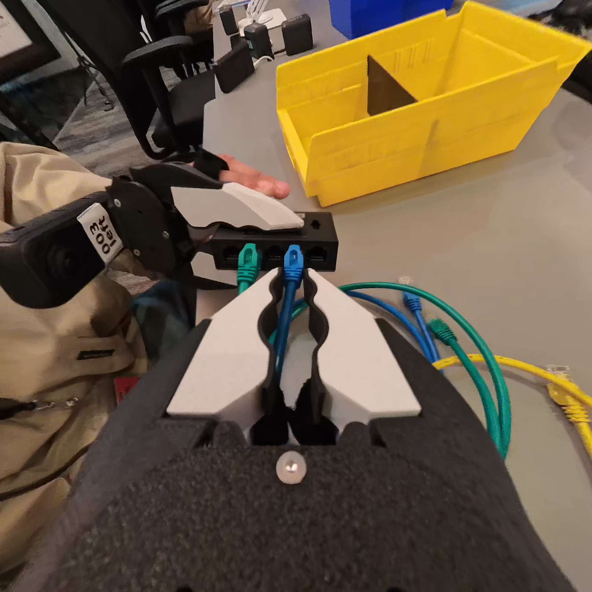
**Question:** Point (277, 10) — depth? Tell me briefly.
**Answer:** Approximately 94.2 cm.

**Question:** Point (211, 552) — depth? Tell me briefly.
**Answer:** Approximately 4.0 cm.

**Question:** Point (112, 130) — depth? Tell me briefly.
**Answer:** Approximately 239.7 cm.

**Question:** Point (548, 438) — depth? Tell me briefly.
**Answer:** Approximately 18.0 cm.

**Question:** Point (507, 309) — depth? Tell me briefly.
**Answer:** Approximately 23.0 cm.

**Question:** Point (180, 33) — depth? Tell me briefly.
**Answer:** Approximately 121.4 cm.

